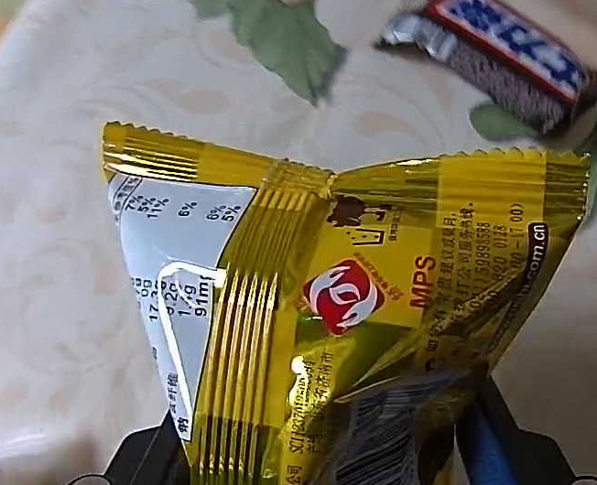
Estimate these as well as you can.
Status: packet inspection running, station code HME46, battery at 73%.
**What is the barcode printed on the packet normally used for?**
It is scanned to identify the product, for example at a shop checkout.

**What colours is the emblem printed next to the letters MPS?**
The emblem is red and white.

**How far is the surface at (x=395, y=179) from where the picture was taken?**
Approximately 85 mm.

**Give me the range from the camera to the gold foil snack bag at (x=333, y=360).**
Approximately 77 mm.

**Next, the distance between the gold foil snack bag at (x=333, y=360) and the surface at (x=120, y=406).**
Approximately 120 mm.

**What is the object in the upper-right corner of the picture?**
A wrapped chocolate bar

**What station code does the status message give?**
The station code is HME46.

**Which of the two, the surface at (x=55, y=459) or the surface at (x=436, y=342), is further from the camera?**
The surface at (x=55, y=459).

